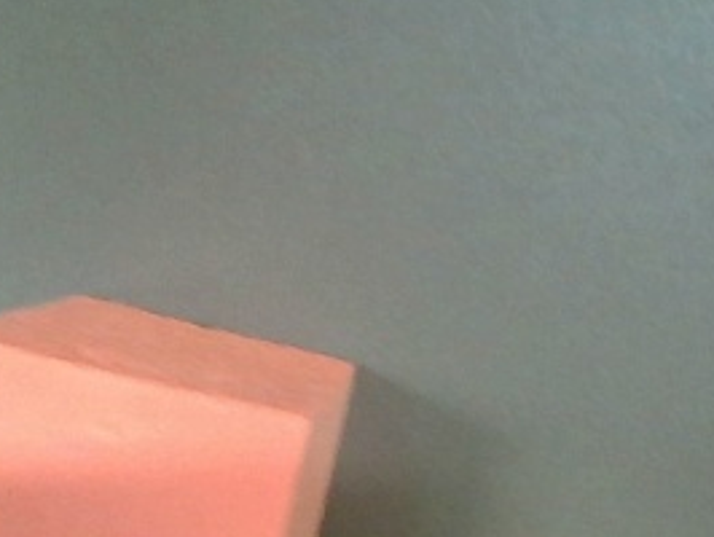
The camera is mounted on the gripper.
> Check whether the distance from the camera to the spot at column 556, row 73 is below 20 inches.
yes
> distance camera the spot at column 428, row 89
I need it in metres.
The distance between the lens and the spot at column 428, row 89 is 0.213 metres.
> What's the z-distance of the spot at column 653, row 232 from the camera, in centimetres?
Along the camera's viewing axis, the spot at column 653, row 232 is 20.8 centimetres out.
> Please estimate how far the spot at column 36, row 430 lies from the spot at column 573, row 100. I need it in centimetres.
Straight-line distance, the spot at column 36, row 430 to the spot at column 573, row 100: 11.9 centimetres.
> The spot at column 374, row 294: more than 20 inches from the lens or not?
no
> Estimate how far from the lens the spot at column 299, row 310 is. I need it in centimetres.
The z-distance from the camera to the spot at column 299, row 310 is 21.7 centimetres.
